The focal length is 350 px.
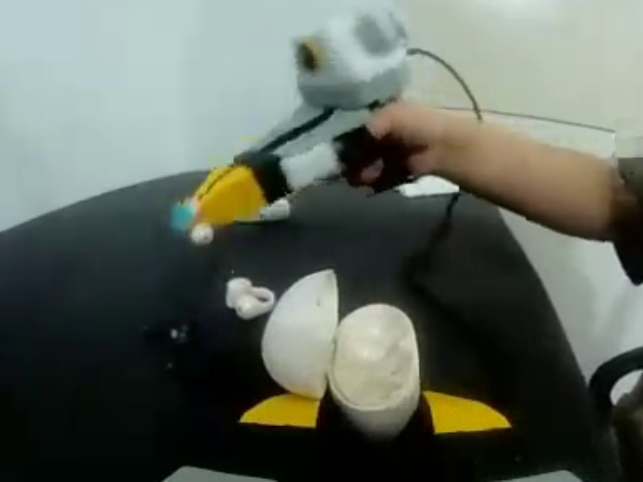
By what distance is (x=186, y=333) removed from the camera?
0.556 feet

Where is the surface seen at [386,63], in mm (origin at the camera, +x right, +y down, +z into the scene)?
(38, -113, 200)

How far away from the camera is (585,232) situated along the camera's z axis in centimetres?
24.7

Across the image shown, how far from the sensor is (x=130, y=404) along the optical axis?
0.120 m

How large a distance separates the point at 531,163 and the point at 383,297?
0.164m

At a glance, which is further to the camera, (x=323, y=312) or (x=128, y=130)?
(x=128, y=130)

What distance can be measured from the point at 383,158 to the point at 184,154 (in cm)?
66.7

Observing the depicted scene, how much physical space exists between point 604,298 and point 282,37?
89.5cm

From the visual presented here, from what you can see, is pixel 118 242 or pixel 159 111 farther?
pixel 159 111

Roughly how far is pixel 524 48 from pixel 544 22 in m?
0.075

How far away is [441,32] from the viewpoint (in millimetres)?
540

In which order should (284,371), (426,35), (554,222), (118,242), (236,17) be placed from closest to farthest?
(284,371) → (554,222) → (118,242) → (426,35) → (236,17)

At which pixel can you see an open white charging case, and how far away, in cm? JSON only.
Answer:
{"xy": [337, 358], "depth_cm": 9.7}

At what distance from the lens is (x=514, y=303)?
0.187 meters

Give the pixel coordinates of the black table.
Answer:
[35,353]

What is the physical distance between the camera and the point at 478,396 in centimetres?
12.1

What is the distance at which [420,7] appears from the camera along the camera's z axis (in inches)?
21.00

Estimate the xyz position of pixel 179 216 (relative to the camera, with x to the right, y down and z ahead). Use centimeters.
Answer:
(-8.2, -1.4, 19.1)

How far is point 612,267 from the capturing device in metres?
0.549

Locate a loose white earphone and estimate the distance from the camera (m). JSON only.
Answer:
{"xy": [247, 300], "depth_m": 0.189}
